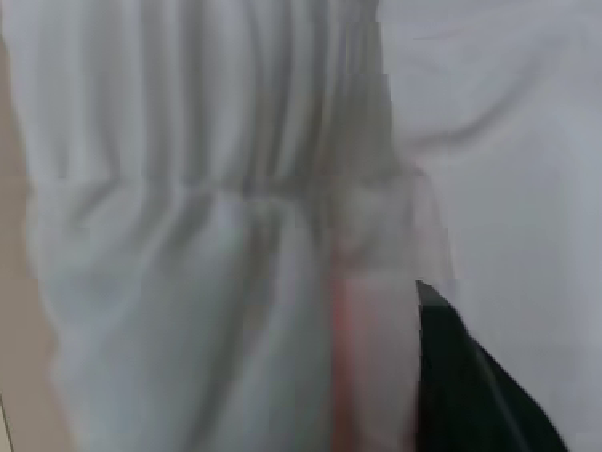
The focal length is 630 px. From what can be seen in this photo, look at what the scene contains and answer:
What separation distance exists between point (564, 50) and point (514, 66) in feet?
0.052

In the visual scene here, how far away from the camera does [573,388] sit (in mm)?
183

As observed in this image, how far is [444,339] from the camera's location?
0.070 metres

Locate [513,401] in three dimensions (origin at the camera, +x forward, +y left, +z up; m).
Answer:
(0.065, -0.021, -0.018)

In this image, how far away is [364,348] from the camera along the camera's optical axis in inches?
2.49

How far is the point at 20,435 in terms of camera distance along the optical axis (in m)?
0.266

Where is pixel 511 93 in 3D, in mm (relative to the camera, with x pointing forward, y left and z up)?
(223, -71, 45)

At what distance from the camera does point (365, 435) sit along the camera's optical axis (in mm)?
63

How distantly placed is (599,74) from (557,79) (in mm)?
12

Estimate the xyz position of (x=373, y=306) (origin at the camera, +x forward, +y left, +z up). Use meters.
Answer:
(0.064, -0.007, -0.008)

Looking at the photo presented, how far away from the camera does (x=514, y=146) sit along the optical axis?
21.6 centimetres

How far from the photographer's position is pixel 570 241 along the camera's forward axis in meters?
0.199

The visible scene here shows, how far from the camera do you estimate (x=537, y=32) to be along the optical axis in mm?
226

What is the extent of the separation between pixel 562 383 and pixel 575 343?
0.040ft

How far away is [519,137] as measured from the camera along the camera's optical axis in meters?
0.217
